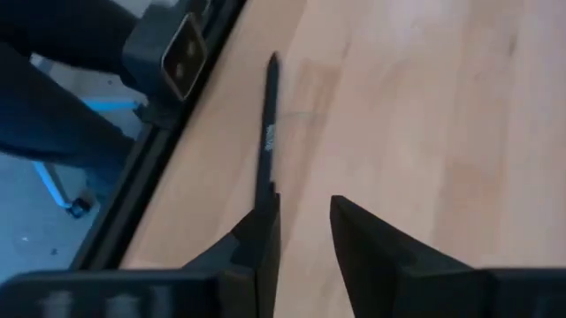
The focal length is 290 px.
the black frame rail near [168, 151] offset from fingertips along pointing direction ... 0.099 m
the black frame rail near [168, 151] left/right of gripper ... left
